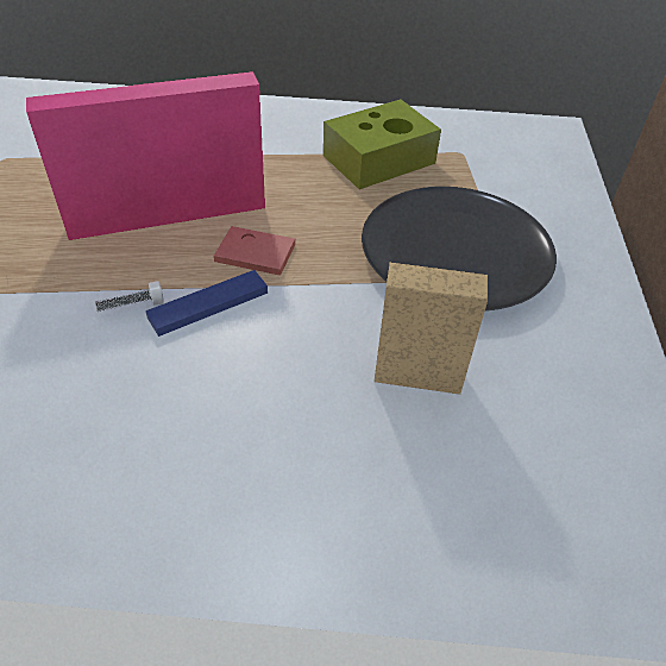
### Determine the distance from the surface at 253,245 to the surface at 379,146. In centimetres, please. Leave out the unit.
20.1

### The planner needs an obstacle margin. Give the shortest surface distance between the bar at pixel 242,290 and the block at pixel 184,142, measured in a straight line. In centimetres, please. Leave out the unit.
11.2

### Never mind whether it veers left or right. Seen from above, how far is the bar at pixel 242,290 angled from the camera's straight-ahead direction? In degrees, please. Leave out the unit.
55

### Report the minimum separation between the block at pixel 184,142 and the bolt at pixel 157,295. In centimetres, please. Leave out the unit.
10.9

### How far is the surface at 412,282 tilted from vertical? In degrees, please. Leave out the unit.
89

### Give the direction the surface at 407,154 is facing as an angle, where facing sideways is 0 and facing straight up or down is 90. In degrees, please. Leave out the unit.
0

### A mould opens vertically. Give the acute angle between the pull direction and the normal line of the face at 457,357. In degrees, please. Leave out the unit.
90

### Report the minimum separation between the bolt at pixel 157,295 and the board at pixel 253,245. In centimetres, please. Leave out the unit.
6.9

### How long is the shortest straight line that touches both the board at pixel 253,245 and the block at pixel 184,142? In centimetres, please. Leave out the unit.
3.3

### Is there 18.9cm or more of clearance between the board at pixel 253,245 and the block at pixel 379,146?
no

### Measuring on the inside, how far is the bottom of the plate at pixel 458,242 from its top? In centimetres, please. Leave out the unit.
1.3

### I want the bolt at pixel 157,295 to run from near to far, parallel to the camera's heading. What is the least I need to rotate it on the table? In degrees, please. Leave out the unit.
67

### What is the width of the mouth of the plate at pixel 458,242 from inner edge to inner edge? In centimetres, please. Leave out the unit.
20.7

